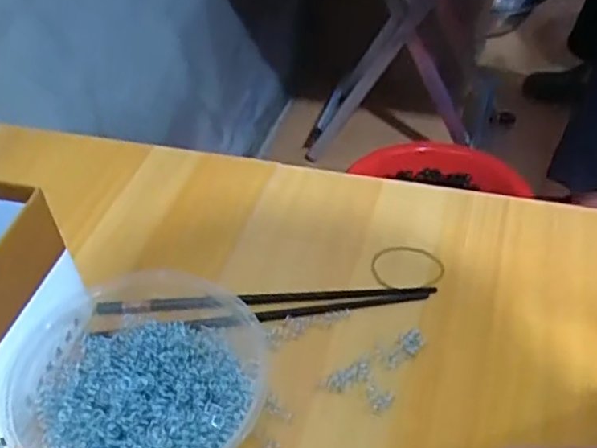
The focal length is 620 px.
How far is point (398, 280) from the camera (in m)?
0.446
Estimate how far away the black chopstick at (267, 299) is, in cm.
43.2
